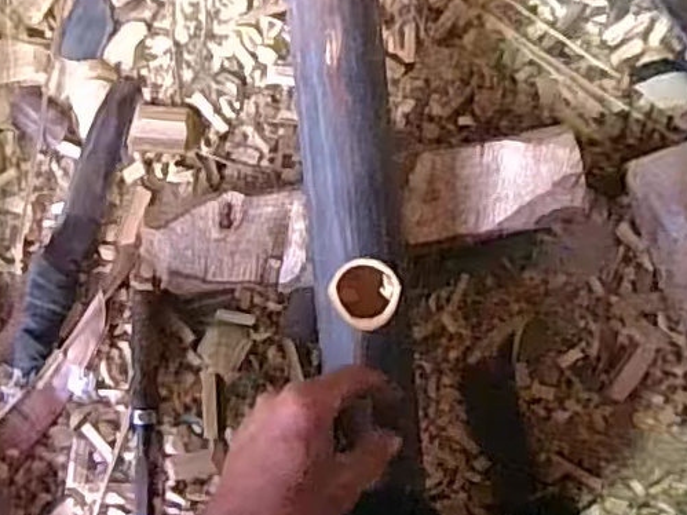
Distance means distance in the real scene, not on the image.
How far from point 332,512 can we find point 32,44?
47.0 cm

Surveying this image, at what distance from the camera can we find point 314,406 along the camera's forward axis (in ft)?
1.538

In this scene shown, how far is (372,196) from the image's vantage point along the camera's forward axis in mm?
577

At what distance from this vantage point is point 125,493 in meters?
0.664

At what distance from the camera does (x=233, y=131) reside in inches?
26.80

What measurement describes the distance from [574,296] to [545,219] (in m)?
0.078

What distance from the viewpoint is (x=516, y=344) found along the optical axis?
660 millimetres

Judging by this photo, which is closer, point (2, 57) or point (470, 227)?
point (470, 227)

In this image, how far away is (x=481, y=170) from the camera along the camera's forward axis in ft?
2.047

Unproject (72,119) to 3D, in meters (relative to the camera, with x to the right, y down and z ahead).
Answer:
(-0.230, -0.118, 0.685)

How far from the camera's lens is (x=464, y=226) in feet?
2.040

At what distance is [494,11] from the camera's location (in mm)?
672

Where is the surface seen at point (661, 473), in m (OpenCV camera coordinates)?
(0.240, 0.165, 0.652)

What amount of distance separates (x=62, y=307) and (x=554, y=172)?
1.320 ft

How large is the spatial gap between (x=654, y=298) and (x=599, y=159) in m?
0.114

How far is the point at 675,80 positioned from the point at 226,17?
350 millimetres

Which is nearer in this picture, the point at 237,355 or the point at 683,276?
the point at 683,276

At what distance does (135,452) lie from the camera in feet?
2.181

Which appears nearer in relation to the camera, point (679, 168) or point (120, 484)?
point (679, 168)

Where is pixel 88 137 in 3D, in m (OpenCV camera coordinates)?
(-0.215, -0.102, 0.682)

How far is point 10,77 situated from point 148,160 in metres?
0.141
